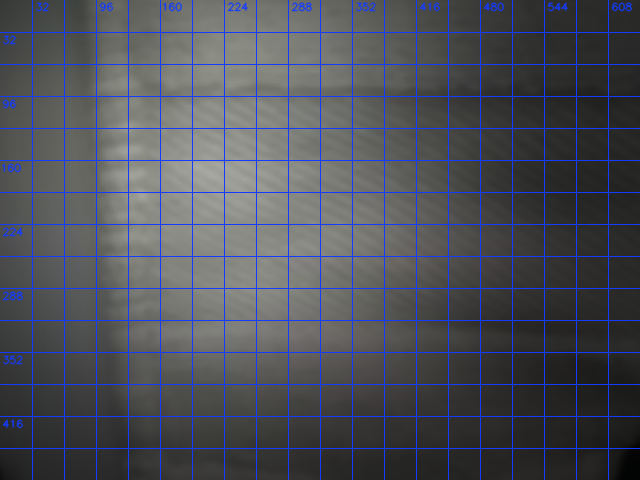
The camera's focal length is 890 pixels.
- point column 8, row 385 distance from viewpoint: 11.8 centimetres.
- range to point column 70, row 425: 12.0 centimetres.
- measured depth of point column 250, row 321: 11.1 centimetres.
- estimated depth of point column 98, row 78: 10.1 centimetres.
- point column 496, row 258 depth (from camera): 10.8 centimetres.
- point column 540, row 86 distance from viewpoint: 10.0 centimetres.
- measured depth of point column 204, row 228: 10.7 centimetres.
